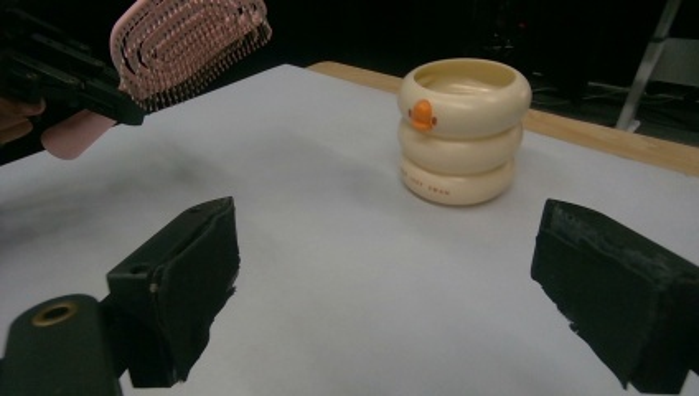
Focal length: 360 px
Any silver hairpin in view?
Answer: no
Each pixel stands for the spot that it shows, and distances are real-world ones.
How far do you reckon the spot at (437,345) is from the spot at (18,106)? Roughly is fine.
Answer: roughly 32 cm
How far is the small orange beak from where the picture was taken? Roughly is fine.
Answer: roughly 26 cm
